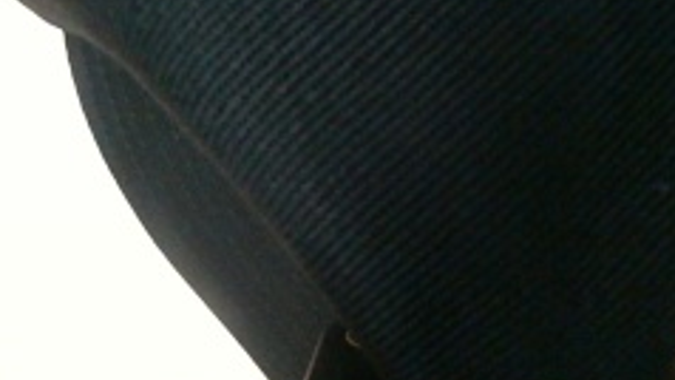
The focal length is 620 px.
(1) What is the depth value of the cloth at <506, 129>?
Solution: Estimated at 62 mm.
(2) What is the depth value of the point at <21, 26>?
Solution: Estimated at 205 mm.
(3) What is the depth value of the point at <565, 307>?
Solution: Estimated at 64 mm.
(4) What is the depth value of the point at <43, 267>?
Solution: Estimated at 215 mm.
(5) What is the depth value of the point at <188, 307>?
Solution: Estimated at 211 mm.
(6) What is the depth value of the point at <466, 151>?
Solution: Estimated at 63 mm.
